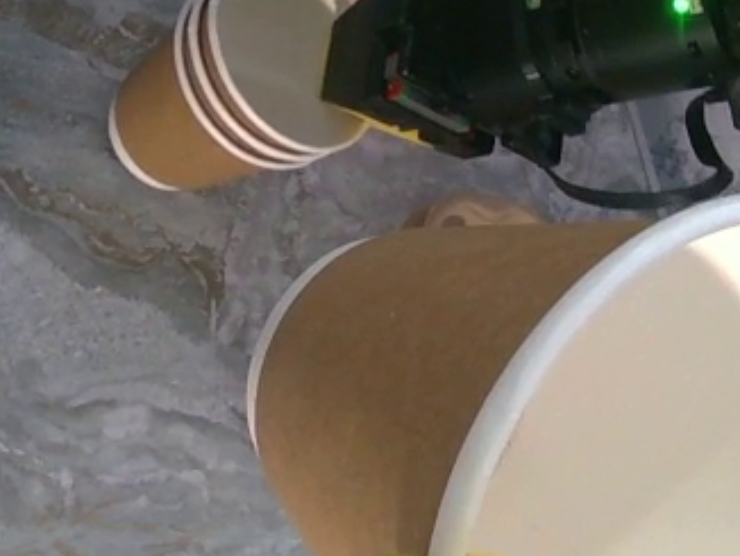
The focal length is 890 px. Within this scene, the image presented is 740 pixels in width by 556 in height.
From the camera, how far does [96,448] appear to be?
0.42 metres

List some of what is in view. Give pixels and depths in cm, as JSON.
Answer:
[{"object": "takeout coffee", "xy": [593, 414], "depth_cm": 14.9}]

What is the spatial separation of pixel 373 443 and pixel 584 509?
0.203ft

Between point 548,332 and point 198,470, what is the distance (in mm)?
379

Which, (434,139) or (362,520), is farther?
(434,139)

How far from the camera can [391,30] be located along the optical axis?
0.33m

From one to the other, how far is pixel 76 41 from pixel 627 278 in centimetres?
42.9

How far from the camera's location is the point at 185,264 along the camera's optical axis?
0.47 meters

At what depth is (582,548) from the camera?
151 mm

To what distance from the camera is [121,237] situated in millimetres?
449

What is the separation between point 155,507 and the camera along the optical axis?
42.4 centimetres

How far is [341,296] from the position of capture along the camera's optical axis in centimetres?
14.3

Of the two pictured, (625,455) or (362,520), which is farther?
(625,455)

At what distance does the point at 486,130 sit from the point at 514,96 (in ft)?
0.10

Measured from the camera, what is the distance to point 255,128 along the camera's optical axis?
1.177 feet

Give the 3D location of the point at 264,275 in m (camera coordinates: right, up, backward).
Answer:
(-0.056, 0.001, -0.488)

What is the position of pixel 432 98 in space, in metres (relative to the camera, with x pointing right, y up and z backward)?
(0.024, 0.067, -0.334)

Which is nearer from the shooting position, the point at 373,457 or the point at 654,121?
the point at 373,457
